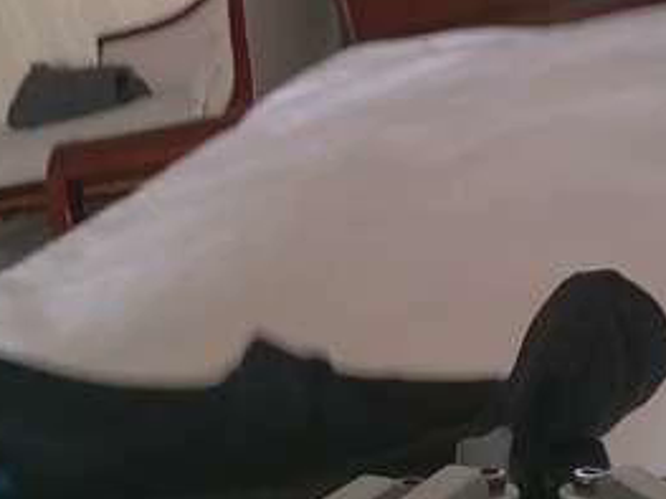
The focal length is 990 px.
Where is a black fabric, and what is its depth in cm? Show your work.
Pixel: (59, 92)
Endpoints: (14, 99), (138, 74)
Span in the image = √((138 - 14)² + (99 - 74)²) = 126 px
True span ≈ 44.4 cm
Distance from the camera = focal length × true span / span in the image = 990 × 44.4 / 126 = 348.9 cm
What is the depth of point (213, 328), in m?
0.578
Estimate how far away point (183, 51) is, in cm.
355.6
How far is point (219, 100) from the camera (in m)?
2.954
